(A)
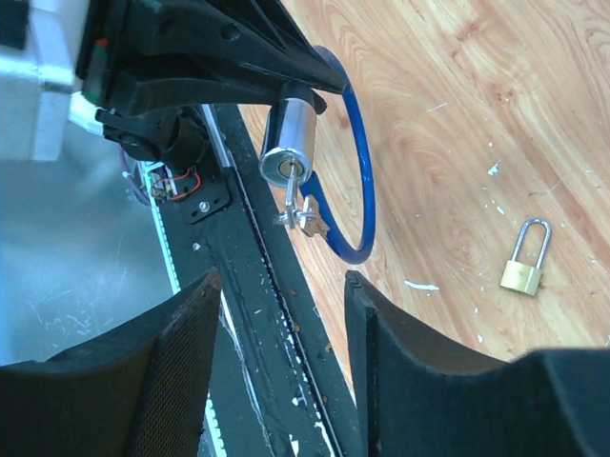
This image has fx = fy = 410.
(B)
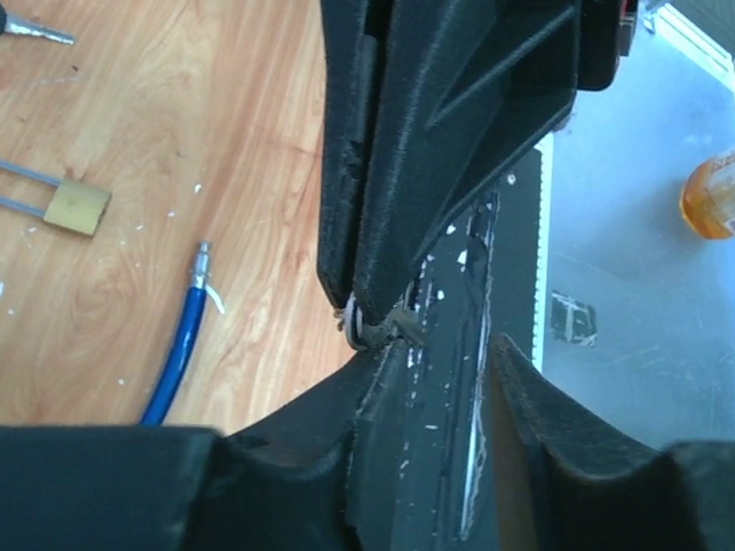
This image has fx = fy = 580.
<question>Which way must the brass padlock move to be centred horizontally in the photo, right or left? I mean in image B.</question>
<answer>right</answer>
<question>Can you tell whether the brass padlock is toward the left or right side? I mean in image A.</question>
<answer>right</answer>
